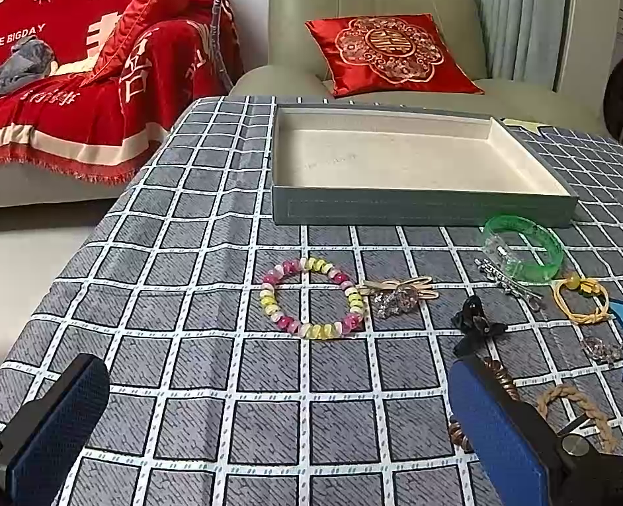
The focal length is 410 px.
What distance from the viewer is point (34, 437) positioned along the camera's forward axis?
2.50 inches

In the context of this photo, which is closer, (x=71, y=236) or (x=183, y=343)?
(x=183, y=343)

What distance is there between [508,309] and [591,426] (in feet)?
0.34

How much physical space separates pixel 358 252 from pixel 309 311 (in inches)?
2.84

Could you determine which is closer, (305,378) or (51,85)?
(305,378)

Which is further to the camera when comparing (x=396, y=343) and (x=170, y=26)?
(x=170, y=26)

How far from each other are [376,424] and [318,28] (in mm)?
1195

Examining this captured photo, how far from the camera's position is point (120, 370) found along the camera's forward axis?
212 mm

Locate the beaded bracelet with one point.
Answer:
(311,298)

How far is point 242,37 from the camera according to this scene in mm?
1624

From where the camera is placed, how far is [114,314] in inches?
9.65

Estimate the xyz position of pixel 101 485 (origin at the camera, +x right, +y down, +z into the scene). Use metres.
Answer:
(-0.099, 0.115, 0.155)

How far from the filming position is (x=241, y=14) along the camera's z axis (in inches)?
61.52

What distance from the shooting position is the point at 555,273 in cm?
29.0

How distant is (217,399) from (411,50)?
1081 millimetres

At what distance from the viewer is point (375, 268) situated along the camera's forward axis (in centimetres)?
29.1

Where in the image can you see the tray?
[419,185]

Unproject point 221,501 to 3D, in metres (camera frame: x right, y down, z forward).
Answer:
(-0.038, 0.113, 0.158)

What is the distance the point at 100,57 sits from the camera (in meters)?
0.99
